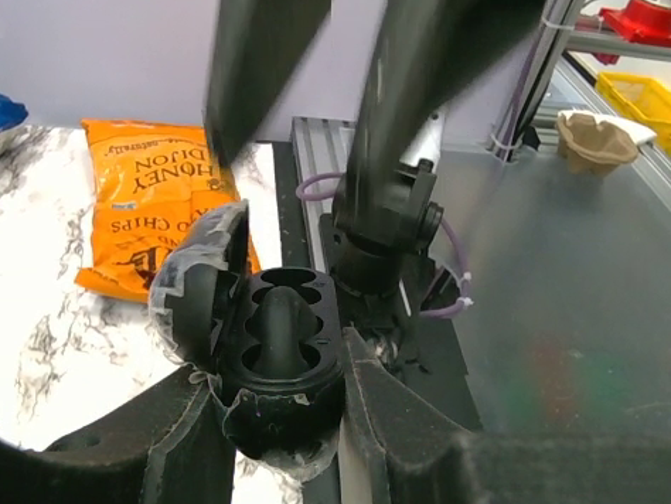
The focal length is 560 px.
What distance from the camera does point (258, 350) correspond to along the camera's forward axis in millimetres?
104

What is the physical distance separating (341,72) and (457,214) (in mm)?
237

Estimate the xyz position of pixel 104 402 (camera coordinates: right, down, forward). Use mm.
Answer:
(-177, 115, 411)

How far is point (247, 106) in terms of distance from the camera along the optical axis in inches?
4.38

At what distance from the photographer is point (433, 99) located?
4.47 inches

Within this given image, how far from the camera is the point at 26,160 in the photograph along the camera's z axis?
60.5cm

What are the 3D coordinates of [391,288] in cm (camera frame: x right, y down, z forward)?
(5.2, 3.4, 52.6)

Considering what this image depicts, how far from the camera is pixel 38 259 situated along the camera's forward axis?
50.4 cm

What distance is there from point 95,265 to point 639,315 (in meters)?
0.552

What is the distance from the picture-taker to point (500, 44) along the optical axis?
128 mm

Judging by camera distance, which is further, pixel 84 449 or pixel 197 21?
pixel 197 21

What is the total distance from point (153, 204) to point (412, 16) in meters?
0.489

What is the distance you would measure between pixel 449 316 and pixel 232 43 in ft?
1.558

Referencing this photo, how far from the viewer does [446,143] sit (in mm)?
794

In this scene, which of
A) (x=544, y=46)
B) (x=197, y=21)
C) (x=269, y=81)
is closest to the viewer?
(x=269, y=81)

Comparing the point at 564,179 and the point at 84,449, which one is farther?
the point at 564,179

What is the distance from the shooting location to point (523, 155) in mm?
811

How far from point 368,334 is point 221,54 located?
41.9 cm

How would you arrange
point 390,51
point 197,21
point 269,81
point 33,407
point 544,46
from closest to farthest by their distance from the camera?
1. point 390,51
2. point 269,81
3. point 33,407
4. point 197,21
5. point 544,46

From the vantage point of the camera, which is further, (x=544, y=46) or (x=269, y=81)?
(x=544, y=46)

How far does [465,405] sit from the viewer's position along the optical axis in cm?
47.1

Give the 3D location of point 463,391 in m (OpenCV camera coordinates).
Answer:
(0.111, 0.121, 0.482)

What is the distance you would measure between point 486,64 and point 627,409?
0.477 m
